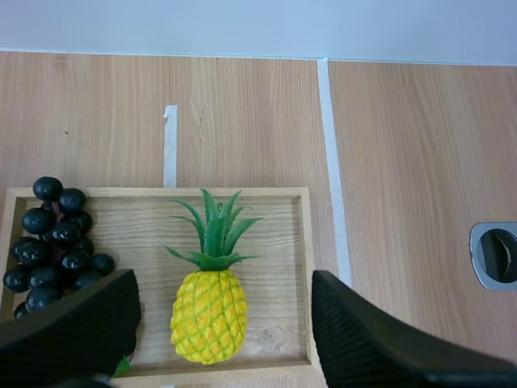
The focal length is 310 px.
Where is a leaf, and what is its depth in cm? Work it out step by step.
Pixel: (245, 224)
Edge pixels: (223, 250), (250, 219)
Span in the image = √((250 - 223)² + (250 - 219)²) = 41 px
True span ≈ 3.1 cm
Distance from the camera = focal length × true span / span in the image = 310 × 3.1 / 41 = 23.4 cm
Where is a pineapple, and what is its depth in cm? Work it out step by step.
Pixel: (211, 307)
Edge pixels: (197, 362), (215, 202)
Span in the image = √((215 - 197)² + (362 - 202)²) = 161 px
True span ≈ 11.5 cm
Distance from the camera = focal length × true span / span in the image = 310 × 11.5 / 161 = 22.1 cm
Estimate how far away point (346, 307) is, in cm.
8.2
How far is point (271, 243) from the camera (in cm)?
29.2
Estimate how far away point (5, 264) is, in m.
0.251
